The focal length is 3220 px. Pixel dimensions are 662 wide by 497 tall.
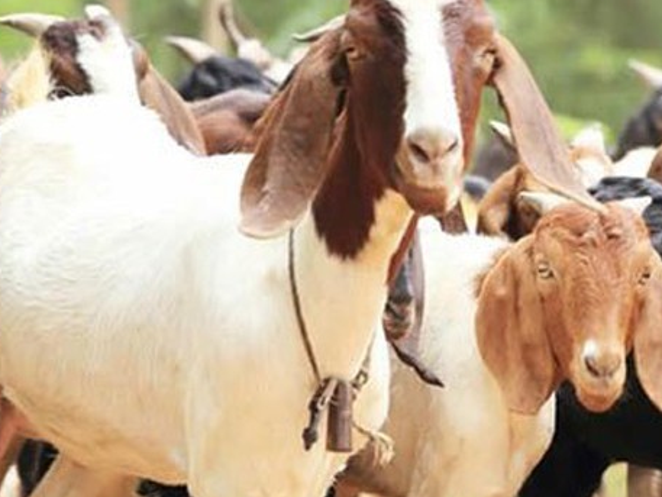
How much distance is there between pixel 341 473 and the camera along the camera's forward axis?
922 centimetres

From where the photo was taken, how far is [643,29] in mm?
32994

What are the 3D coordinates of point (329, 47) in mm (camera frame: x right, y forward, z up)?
(-3, 7849, 489)

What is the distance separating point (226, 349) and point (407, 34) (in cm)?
98

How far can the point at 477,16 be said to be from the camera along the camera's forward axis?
7688mm

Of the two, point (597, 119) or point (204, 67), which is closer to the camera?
point (204, 67)

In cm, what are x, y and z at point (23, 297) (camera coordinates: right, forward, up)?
(-85, 896, -14)

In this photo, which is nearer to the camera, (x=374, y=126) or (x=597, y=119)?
(x=374, y=126)

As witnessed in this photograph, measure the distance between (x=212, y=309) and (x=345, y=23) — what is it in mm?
844

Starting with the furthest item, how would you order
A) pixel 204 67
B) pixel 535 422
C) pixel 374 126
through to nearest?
pixel 204 67 → pixel 535 422 → pixel 374 126

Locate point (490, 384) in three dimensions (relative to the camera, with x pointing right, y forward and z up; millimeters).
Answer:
(448, 9037, -383)

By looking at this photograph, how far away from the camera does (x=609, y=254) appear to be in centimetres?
864

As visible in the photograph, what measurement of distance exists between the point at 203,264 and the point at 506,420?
1.20 meters

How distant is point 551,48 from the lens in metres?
31.9

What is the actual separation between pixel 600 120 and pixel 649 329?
2179 centimetres

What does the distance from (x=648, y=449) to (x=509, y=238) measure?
1.21m

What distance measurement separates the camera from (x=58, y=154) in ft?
30.7

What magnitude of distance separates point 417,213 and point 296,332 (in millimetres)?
476

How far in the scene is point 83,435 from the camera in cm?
877

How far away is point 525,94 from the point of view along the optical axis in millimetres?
7790

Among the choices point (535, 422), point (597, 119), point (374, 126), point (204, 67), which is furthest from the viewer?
point (597, 119)

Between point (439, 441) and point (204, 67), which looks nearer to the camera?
point (439, 441)

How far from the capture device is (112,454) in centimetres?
874
